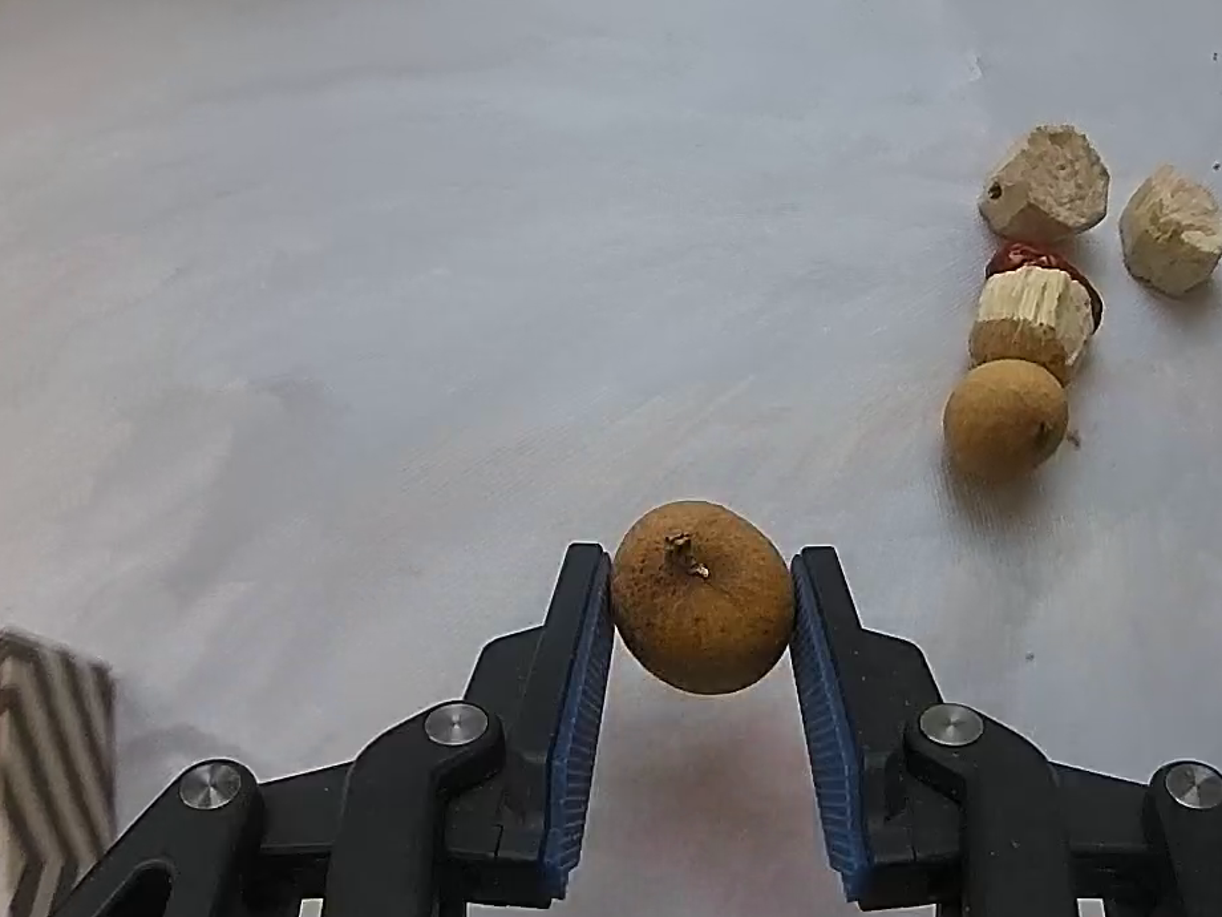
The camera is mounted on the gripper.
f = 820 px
How broad is the brown fruit at (703, 593)?
Answer: 0.027 m.
Could you check which is nearer to the camera, the small yellow-brown fruit at (1006, 419) or the brown fruit at (703, 593)?
Answer: The brown fruit.
I'd like to know the distance between the small yellow-brown fruit at (1006, 419) and the brown fruit at (703, 593).
Answer: 0.074 m.
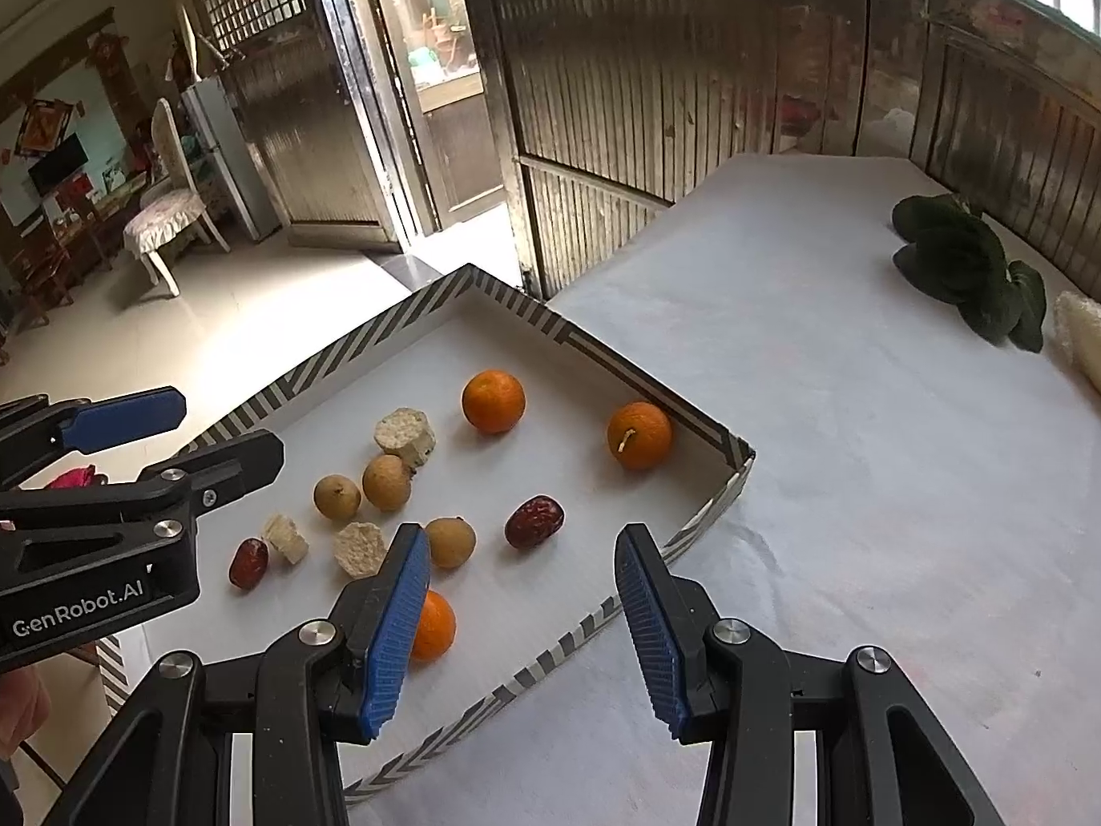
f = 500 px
How broad is the orange at (494, 395)?
Answer: 0.033 m.
Could you check which is nearer to the camera, the orange at (494, 395) or the date at (539, 517)?
Answer: The date.
I'd like to know the distance between the orange at (494, 395) and the date at (539, 517).
Answer: 0.072 m.
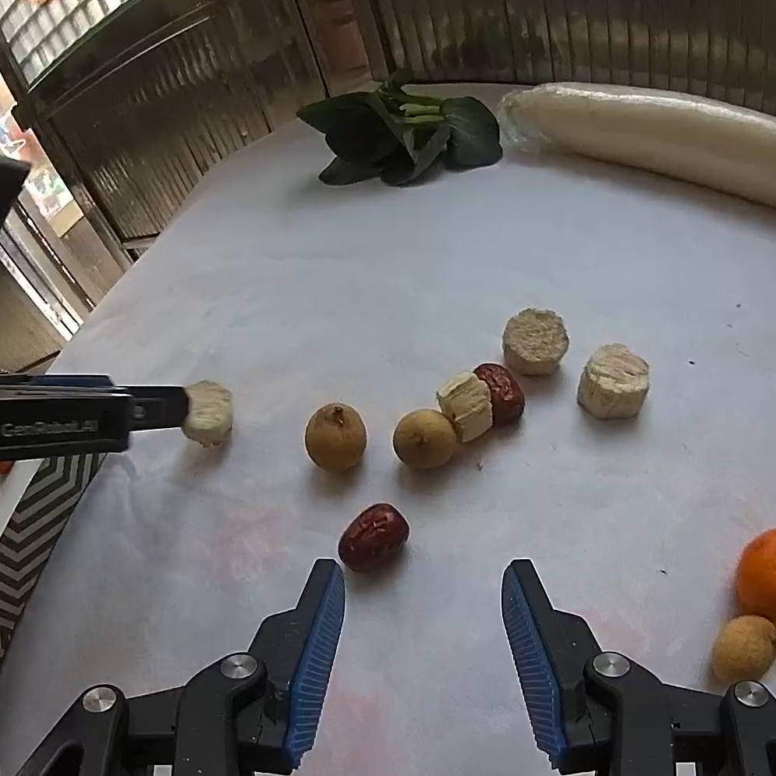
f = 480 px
How broad is the small tan fruit at (334, 438)?
Answer: 0.026 m.
I'd like to know the distance between the red date at (378, 533) and the small tan fruit at (334, 438).
Answer: 0.044 m.
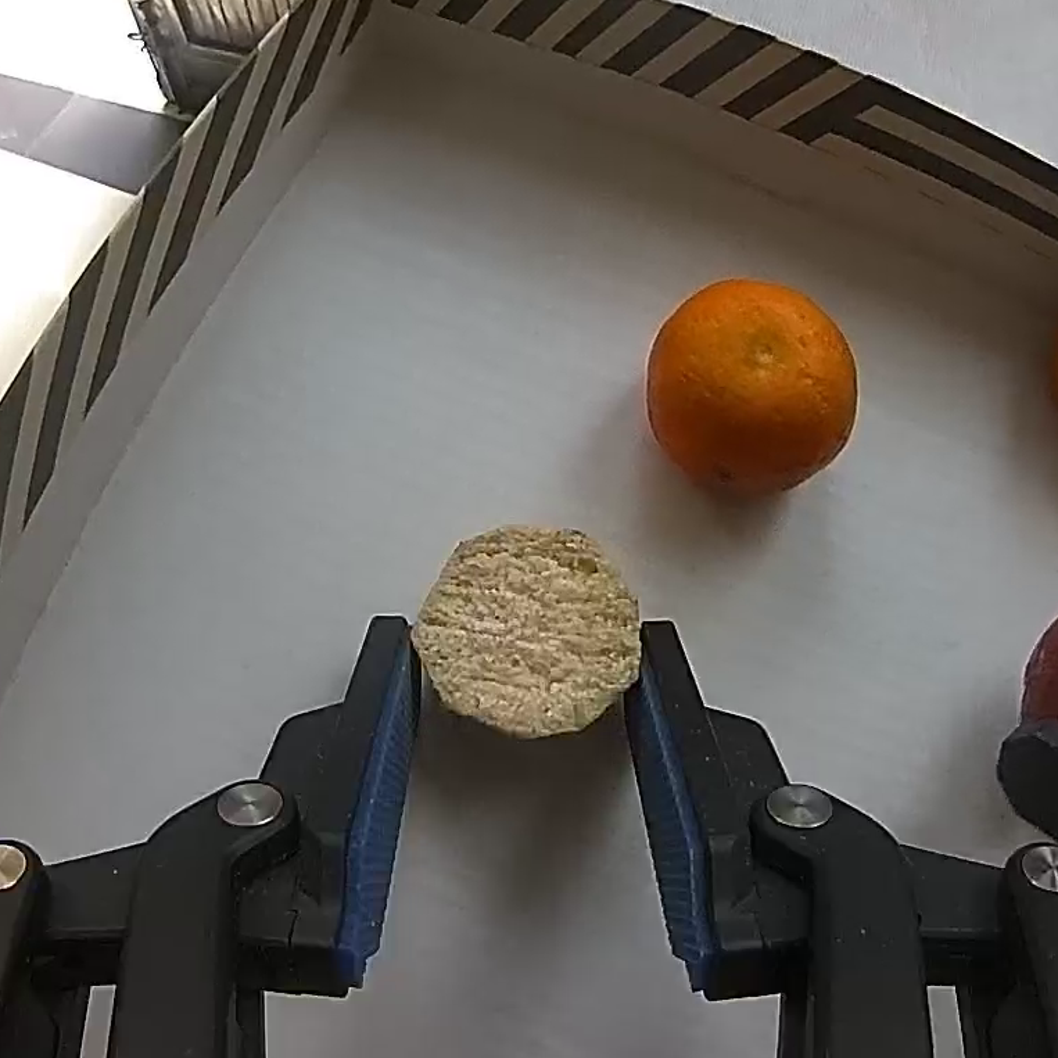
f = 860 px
How broad is the round beige cut chunk at (524, 638)?
Answer: 0.030 m.
